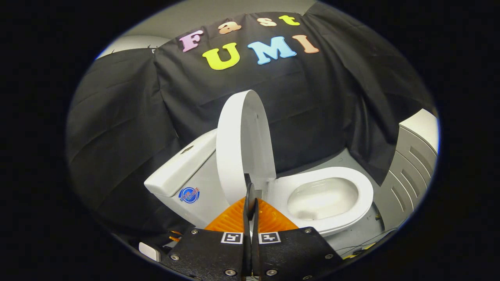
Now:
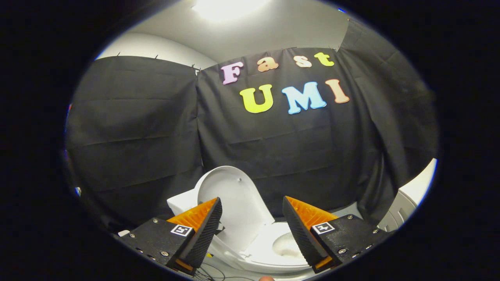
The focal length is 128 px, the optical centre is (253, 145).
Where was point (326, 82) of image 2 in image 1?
[293, 36]
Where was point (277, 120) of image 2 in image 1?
[247, 71]
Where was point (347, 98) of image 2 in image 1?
[316, 49]
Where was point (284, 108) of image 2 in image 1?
[252, 60]
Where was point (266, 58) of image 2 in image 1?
[228, 23]
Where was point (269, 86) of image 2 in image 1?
[234, 43]
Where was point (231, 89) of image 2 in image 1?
[193, 54]
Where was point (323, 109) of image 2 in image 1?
[293, 58]
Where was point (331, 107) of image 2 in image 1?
[301, 56]
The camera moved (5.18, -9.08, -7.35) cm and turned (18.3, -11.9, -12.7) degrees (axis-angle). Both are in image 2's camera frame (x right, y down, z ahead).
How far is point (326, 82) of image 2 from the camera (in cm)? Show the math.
Same point in image 1: (293, 36)
Lens distortion: too large to triangulate
Depth by eye: about 99.4 cm
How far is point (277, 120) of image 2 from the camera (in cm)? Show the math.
Same point in image 1: (247, 71)
Lens distortion: too large to triangulate
Depth by eye: about 110.0 cm
